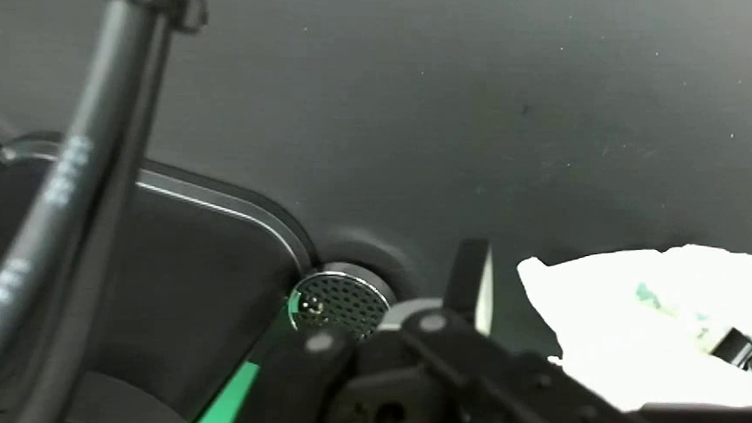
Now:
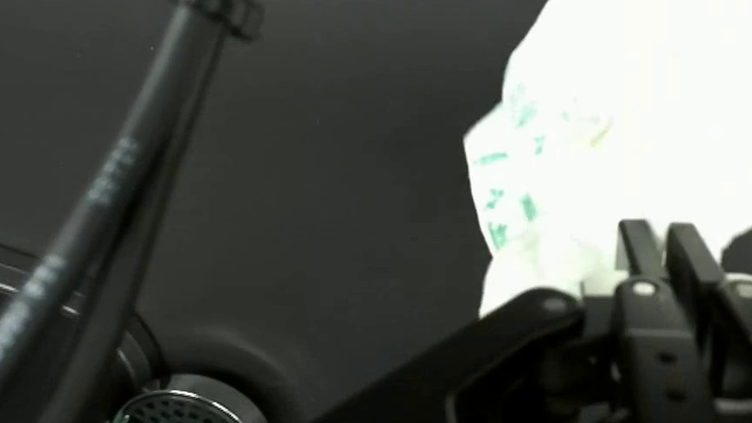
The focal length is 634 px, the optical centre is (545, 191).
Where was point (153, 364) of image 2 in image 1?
[311, 257]
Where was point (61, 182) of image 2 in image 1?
[244, 127]
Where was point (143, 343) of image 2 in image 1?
[305, 242]
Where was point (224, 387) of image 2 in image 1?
[363, 270]
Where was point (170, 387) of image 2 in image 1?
[327, 270]
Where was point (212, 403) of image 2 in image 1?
[357, 279]
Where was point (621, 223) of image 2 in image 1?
moved
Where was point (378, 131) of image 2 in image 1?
[465, 76]
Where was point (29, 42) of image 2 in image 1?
[222, 28]
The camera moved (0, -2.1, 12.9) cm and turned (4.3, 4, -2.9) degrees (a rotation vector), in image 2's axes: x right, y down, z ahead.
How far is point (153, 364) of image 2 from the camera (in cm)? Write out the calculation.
Same point in image 1: (311, 257)
Lens distortion: small
Corrected for the turn = (311, 257) rotated by (-4.3, -4, 2.9) degrees = (252, 295)
Parallax in x = 252 - 153 = 99 px
Pixels from centre = 252 - 545 = -293 px
Depth = (focal length · move right - pixels from centre · move ahead) / parallax = (634 · 0 - (-293) · 12.9) / 99 = (0 - (-3779.7)) / 99 = 3779.7 / 99 = 38.2 cm
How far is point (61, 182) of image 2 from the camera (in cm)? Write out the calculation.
Same point in image 1: (244, 127)
Lens distortion: small
Corrected for the turn = (244, 127) rotated by (-4.3, -4, 2.9) degrees = (192, 157)
Parallax in x = 192 - 61 = 131 px
Pixels from centre = 192 - 545 = -353 px
Depth = (focal length · move right - pixels from centre · move ahead) / parallax = (634 · 0 - (-353) · 12.9) / 131 = (0 - (-4553.7)) / 131 = 4553.7 / 131 = 34.8 cm
